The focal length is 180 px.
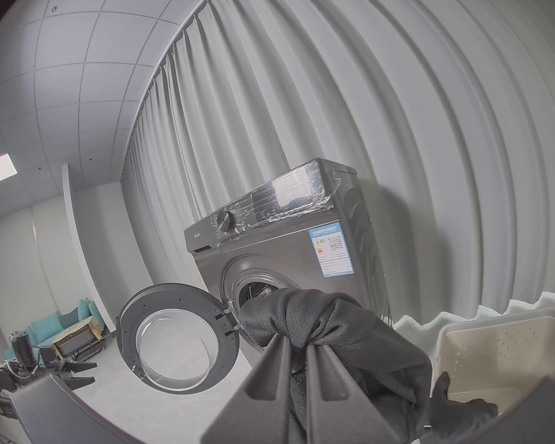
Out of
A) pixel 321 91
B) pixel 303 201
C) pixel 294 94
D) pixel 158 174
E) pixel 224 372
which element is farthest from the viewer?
pixel 158 174

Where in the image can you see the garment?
(335,331)

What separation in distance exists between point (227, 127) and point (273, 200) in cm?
96.1

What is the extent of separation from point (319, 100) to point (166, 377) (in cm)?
131.6

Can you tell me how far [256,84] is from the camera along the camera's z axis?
0.975 meters

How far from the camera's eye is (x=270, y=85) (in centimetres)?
83.9

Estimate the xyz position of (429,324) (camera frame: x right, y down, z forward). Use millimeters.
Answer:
(779, 524, 640)

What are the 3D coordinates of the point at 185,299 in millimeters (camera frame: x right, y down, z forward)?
(-325, 263, 557)

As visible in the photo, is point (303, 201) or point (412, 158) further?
point (412, 158)

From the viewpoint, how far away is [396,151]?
60.2 centimetres

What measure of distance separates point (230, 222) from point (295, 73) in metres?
0.841

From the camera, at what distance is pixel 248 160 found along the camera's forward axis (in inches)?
43.76

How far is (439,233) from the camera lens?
614mm

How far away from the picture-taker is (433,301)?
627mm

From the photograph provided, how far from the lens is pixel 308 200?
0.347m

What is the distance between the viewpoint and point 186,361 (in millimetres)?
521

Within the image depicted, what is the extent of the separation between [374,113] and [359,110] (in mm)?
87

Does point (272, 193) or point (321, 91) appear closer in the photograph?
point (272, 193)
